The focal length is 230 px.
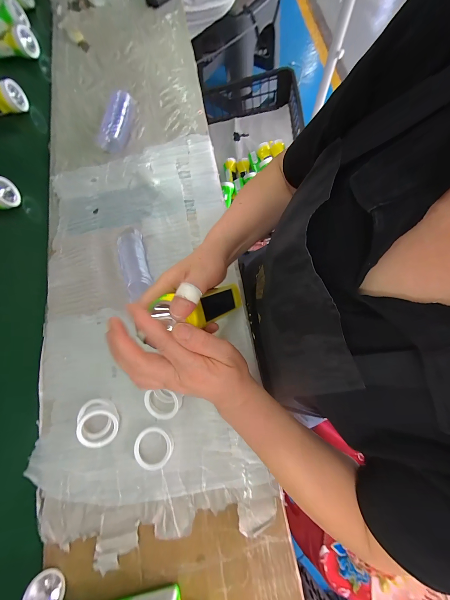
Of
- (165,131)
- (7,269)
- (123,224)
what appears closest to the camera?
(123,224)

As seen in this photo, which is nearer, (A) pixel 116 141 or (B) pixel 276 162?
(B) pixel 276 162

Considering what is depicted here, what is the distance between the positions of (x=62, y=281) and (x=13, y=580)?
627 millimetres

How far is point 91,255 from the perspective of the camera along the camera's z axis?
0.405 metres

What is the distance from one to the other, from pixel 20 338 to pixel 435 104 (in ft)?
3.003

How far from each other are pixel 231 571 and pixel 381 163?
474mm

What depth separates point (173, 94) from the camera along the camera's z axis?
47.7cm

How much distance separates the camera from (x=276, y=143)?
0.822m

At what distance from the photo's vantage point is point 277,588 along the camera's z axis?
29.0 cm

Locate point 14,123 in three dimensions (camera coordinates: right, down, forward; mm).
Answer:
(-408, -341, 452)

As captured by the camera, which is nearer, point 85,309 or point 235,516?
point 235,516

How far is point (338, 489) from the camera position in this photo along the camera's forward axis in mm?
233

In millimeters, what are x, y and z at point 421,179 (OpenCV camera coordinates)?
(117, -72, 139)

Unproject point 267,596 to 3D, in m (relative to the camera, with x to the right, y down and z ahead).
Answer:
(0.052, 0.365, 0.287)

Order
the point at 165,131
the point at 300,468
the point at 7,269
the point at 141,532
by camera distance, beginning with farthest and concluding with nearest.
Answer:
the point at 7,269 → the point at 165,131 → the point at 141,532 → the point at 300,468

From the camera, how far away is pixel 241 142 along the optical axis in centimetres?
91.6

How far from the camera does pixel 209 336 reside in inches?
8.65

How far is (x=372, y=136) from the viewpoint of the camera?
7.02 inches

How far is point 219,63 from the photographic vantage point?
3.524 feet

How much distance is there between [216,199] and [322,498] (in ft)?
1.469

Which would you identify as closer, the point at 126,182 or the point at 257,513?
the point at 257,513

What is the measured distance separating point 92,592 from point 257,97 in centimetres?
129.9

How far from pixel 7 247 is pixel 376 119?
0.743 m
